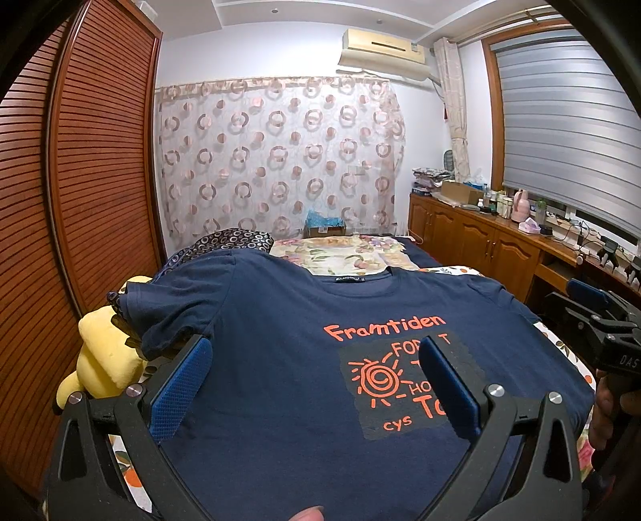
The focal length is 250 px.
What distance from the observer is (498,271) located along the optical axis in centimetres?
120.8

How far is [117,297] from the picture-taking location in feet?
0.843

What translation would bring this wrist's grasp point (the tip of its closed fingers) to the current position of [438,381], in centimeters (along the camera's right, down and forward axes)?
(5.1, 1.1, -4.6)

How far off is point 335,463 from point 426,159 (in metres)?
2.465

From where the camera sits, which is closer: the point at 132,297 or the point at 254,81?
the point at 132,297

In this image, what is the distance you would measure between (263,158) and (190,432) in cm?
203.5

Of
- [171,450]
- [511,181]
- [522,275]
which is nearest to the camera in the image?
[171,450]

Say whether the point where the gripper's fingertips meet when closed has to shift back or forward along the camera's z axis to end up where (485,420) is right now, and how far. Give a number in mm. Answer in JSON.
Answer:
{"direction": "back", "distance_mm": 78}

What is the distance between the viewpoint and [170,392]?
0.226ft

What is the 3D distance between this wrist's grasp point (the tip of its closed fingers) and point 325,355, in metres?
0.178

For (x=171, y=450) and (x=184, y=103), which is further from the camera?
(x=184, y=103)

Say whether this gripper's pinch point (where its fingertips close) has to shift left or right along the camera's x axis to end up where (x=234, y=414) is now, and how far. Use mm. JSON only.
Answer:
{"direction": "left", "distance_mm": 80}

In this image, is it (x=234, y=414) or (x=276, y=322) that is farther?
(x=276, y=322)

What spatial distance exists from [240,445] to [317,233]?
6.058ft

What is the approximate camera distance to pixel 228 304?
0.281m

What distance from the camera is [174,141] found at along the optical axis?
166.1 centimetres

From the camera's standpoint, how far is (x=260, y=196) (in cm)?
200.8

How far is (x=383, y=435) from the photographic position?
19.0 cm

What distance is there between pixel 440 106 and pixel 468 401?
2.692 m

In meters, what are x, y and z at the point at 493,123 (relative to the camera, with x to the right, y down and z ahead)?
(1.414, -1.158, 1.313)

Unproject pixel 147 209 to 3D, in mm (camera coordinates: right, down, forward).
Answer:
(-851, -310, 1031)

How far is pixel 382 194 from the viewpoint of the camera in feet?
6.904

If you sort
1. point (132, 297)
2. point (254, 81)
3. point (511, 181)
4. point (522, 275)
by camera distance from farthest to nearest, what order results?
point (254, 81) → point (511, 181) → point (522, 275) → point (132, 297)

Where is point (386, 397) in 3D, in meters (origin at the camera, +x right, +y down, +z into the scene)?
(0.078, 0.137, 0.234)

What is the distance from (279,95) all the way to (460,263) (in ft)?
6.370

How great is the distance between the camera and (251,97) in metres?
1.634

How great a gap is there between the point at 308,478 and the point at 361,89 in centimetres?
237.2
